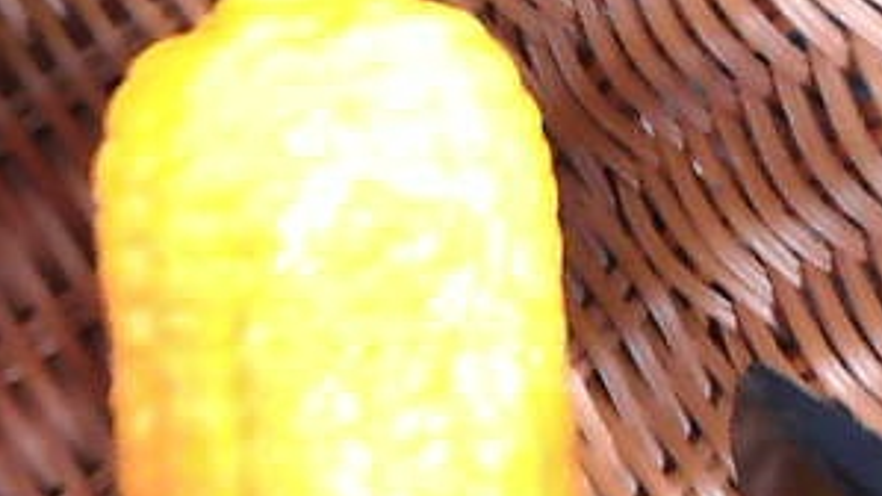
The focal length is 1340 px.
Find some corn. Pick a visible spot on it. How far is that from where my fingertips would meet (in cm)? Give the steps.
Where the fingertips would meet: pixel (357, 409), depth ≈ 12.3 cm
Corn: pixel (328, 219), depth ≈ 12.2 cm
Forward = object depth − fingertip depth = 12.2 − 12.3 = -0.1 cm
Right of the fingertips ≈ -0.3 cm
Down from the fingertips ≈ -1.8 cm
Total distance = √(forward² + right² + down²) = √((-0.1)² + (-0.3)² + (-1.8)²) = 1.8 cm
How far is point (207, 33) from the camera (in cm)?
12.9
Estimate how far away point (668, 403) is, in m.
0.172
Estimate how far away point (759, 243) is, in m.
0.162
